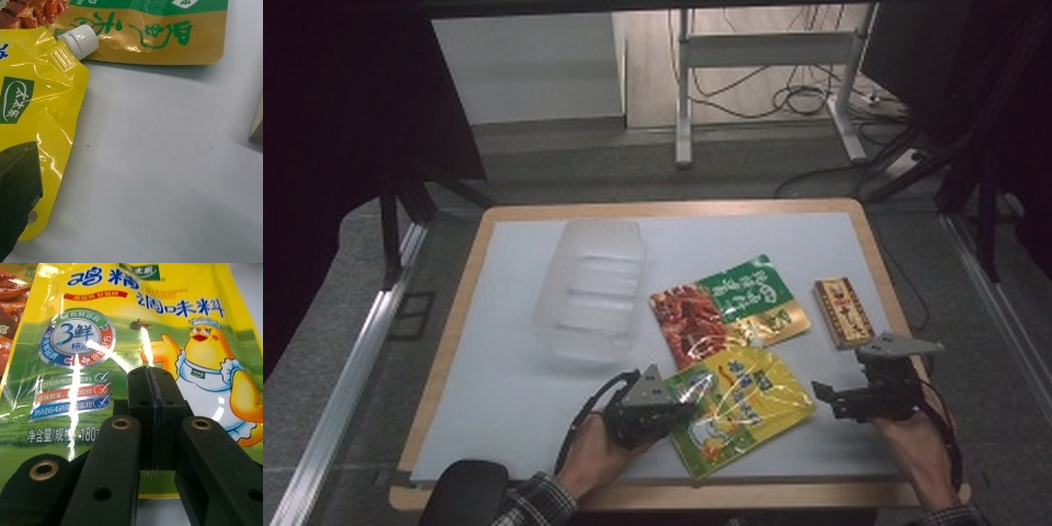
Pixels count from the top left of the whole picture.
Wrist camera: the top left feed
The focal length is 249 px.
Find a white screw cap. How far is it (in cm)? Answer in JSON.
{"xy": [80, 40], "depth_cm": 17.5}
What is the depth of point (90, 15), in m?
0.208
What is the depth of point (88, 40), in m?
0.178
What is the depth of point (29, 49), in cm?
16.8
